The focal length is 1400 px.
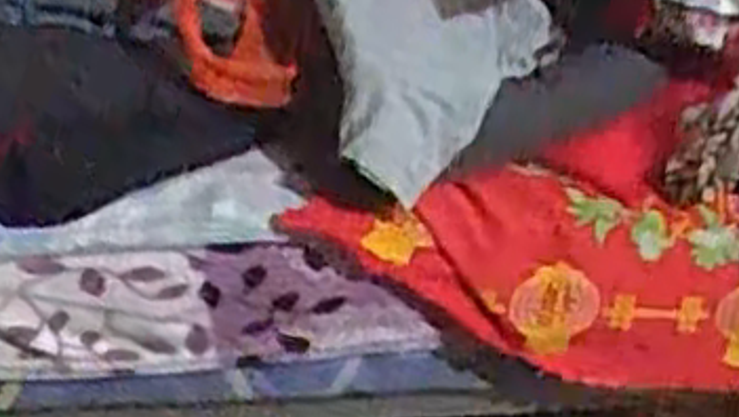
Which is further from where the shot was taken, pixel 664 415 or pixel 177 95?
pixel 664 415

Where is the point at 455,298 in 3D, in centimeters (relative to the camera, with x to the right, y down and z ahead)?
(6.6, 6.8, 106.3)

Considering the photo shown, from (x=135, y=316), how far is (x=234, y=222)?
0.102 meters

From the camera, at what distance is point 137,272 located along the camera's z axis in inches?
39.12

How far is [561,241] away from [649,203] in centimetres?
8.7

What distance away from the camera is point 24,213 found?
0.995 meters

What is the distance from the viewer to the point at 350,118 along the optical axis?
103.1cm

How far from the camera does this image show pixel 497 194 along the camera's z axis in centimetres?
106.8

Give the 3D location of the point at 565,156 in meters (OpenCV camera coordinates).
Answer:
(0.158, -0.041, 1.140)

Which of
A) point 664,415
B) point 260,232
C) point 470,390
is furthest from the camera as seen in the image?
point 664,415

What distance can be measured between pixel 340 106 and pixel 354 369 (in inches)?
8.22

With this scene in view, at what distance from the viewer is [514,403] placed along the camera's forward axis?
113.5 centimetres

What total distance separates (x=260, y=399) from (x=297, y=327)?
7.2 cm

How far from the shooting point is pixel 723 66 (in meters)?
1.091

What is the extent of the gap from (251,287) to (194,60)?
16.9cm

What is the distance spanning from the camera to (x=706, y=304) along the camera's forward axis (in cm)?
107.6

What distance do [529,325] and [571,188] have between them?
116mm

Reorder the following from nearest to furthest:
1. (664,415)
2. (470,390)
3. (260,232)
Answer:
(260,232) < (470,390) < (664,415)

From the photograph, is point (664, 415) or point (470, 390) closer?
point (470, 390)

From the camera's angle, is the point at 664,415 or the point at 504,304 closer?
the point at 504,304

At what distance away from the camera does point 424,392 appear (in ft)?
3.683

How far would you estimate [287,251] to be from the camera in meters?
1.023

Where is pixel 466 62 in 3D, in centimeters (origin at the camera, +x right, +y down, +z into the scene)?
(7.1, -10.6, 103.4)
